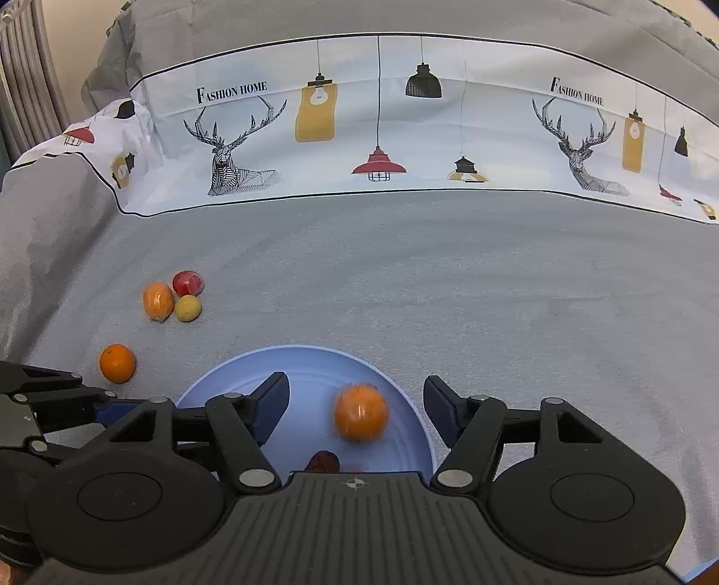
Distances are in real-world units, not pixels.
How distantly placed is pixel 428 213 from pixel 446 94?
8.67 inches

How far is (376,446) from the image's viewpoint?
222mm

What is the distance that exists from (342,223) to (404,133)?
0.679 ft

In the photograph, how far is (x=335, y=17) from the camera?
39.2cm

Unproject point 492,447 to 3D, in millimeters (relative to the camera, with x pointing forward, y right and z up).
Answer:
(68, 31, -33)

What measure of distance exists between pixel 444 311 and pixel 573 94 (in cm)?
49.6

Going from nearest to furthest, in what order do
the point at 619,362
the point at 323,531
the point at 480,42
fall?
the point at 323,531, the point at 619,362, the point at 480,42

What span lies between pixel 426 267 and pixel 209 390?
0.239m

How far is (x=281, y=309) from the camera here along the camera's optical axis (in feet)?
1.050

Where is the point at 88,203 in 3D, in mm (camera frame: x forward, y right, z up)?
(366, -405, 148)

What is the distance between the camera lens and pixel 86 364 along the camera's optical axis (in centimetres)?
27.0

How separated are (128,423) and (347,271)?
29.1cm

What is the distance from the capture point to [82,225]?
0.357m

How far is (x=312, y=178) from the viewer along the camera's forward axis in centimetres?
48.3

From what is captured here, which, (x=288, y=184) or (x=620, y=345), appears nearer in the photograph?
(x=620, y=345)

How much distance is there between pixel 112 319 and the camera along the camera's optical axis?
1.026 ft

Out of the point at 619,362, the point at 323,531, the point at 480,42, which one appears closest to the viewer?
the point at 323,531

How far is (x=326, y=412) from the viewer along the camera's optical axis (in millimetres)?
244

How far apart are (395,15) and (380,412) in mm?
557

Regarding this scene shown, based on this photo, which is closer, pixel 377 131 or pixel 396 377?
pixel 396 377

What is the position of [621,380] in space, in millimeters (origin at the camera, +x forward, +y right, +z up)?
(236, 245, -73)

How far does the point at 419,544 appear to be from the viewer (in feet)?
0.135

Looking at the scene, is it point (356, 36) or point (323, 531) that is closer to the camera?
point (323, 531)
